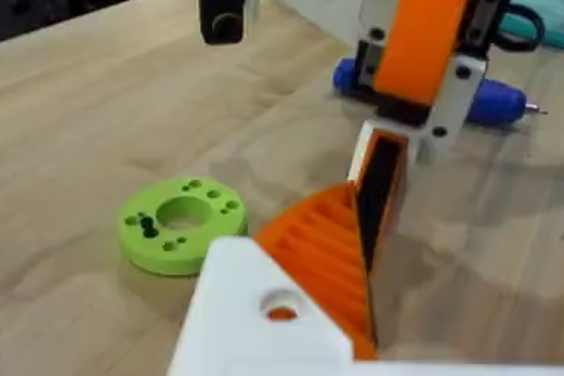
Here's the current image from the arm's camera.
Do you know how wide the lime green disc is? ~0.079 m
what is distance of the lime green disc to the camera ~0.377 m
